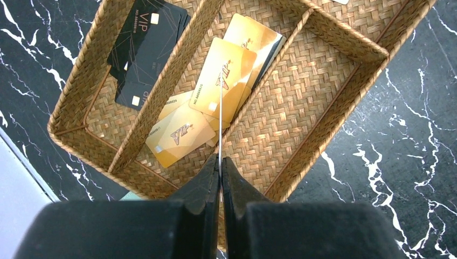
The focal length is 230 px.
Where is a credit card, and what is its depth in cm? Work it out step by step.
Location: (181, 132)
Edges: (165, 117), (190, 151)
Size in the image = √((190 - 165)² + (151 - 117)²) = 42 px
Actual size ≈ 5.3 cm
Distance = focal length × actual size / size in the image = 230 × 5.3 / 42 = 29.0 cm
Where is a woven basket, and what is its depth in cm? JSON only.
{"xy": [346, 39], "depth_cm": 21.7}
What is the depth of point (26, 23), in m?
0.290
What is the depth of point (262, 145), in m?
0.288
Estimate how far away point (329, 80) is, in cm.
26.4
